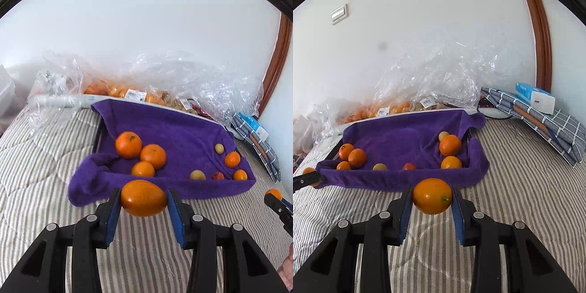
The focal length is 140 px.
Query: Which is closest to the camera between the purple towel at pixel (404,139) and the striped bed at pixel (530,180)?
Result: The striped bed.
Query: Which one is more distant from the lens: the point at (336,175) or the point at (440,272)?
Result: The point at (336,175).
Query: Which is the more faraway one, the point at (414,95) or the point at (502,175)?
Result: The point at (414,95).
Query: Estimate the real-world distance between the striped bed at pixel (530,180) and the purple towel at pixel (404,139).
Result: 27.5 centimetres.
